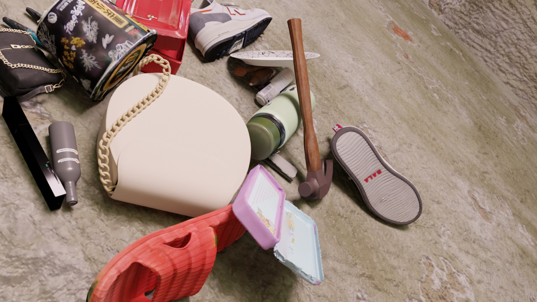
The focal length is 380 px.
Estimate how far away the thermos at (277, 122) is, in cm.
71.8
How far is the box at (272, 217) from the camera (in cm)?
56.0
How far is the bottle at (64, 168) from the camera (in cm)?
48.0
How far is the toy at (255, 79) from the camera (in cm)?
81.5
